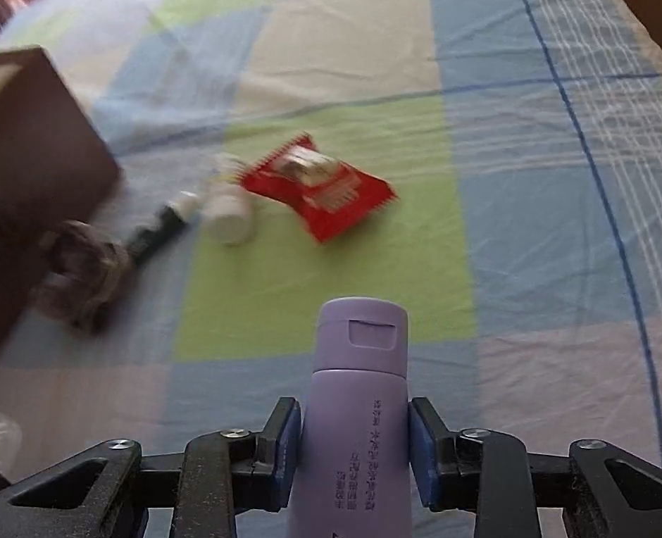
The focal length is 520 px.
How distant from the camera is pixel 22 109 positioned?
0.268m

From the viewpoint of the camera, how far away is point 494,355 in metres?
0.218

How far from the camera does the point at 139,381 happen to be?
0.258 metres

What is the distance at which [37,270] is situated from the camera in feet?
1.023

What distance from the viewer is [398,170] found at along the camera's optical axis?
0.292 meters

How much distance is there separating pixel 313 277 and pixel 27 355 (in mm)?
191

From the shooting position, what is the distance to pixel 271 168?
0.929 ft

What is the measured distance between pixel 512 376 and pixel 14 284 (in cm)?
29.8

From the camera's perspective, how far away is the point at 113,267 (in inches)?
10.55

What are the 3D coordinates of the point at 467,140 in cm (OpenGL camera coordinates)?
(7.9, 7.5, -29.2)

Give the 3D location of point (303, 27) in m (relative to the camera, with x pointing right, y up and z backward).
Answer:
(-0.025, 0.202, -0.408)

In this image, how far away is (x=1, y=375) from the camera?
286mm

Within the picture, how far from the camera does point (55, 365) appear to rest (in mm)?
278

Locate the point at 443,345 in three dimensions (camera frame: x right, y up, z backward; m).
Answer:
(0.050, -0.034, -0.228)

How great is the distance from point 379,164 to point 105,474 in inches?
9.80

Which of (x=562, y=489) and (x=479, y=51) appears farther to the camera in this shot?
(x=479, y=51)

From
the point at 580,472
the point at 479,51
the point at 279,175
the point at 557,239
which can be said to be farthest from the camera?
the point at 479,51

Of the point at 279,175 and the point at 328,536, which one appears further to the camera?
the point at 279,175

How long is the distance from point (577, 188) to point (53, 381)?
313 millimetres

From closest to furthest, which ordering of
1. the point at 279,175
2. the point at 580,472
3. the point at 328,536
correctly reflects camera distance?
the point at 580,472, the point at 328,536, the point at 279,175

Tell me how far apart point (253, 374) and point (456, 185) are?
145 mm

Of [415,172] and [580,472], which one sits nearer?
[580,472]

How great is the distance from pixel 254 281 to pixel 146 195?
12.1cm
